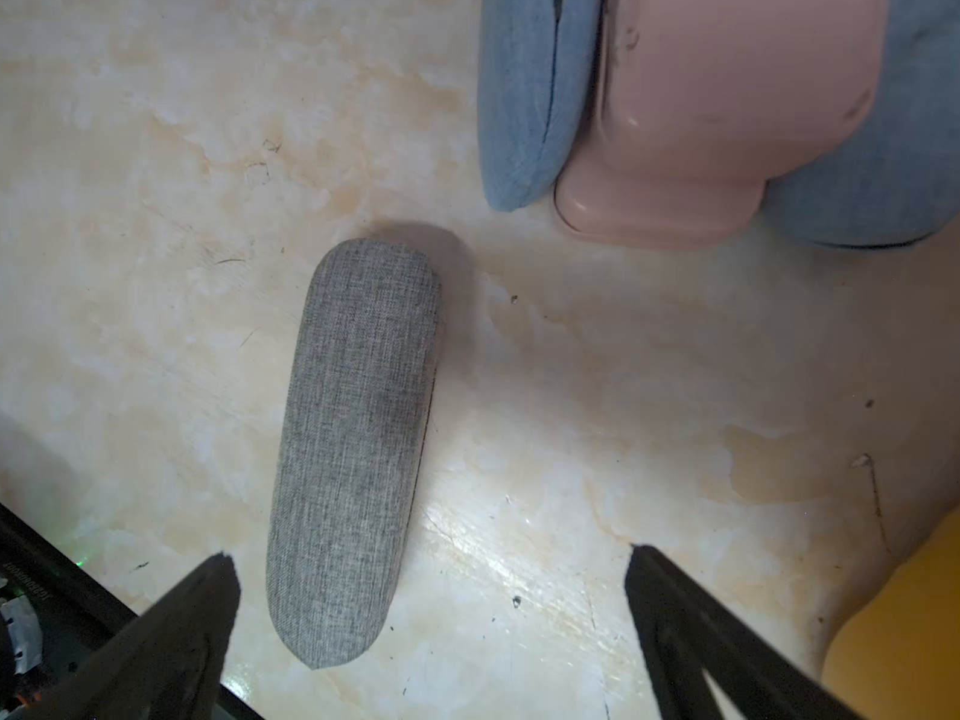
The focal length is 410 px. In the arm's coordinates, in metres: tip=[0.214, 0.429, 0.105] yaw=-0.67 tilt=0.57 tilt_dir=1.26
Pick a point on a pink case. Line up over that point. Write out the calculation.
Pink case: pixel (732, 121)
Where the gripper would land: (480, 482)
Gap right in the image ≈ 0.078 m
Gap up in the image ≈ 0.113 m
Image right, in the arm's axes = (cos(yaw), sin(yaw)) = (cos(-0.67), sin(-0.67)) = (0.784, -0.621)
Image up, in the arm's axes = (-sin(yaw), cos(yaw)) = (0.621, 0.784)
Move = gap right × image right + gap up × image up = 0.078 × (0.784, -0.621) + 0.113 × (0.621, 0.784) = (0.131, 0.040) m
Goal = tip + move = (0.214, 0.429) + (0.131, 0.040) = (0.345, 0.469) m
Distance to move = √(0.131² + 0.040²) = 0.137 m
Lined up before moving (within 0.02 m)? 0.137 ≥ 0.02, so no
